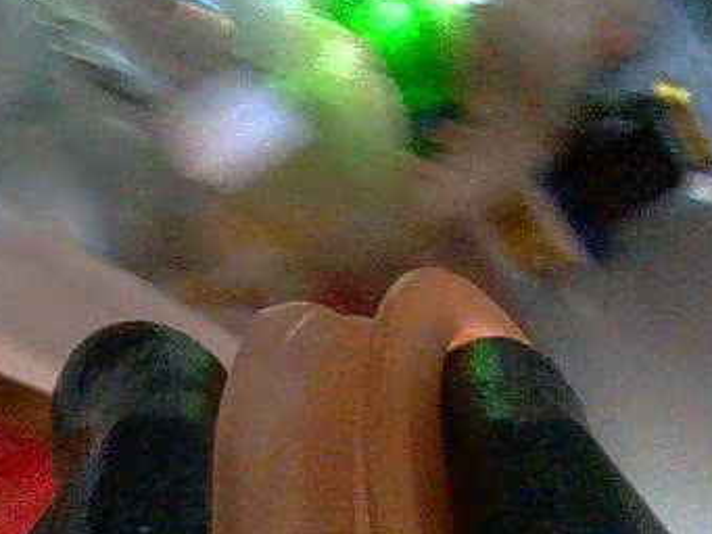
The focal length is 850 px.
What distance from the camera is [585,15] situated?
0.51 metres

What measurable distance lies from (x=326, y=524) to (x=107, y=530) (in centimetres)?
2.0

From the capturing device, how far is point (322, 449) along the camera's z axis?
0.08 meters

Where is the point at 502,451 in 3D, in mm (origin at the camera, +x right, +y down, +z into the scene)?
(12, 15, 71)

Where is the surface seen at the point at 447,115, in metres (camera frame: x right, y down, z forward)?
(0.048, -0.079, 0.464)

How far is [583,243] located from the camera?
587 mm

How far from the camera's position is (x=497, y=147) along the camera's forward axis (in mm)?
481

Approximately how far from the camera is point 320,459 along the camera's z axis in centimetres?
7.6

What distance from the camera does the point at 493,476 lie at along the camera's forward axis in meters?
0.07

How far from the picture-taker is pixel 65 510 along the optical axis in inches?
2.54

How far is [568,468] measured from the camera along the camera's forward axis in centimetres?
6.9

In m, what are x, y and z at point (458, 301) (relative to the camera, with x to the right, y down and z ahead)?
(0.012, 0.004, 0.105)

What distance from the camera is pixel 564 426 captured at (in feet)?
0.25
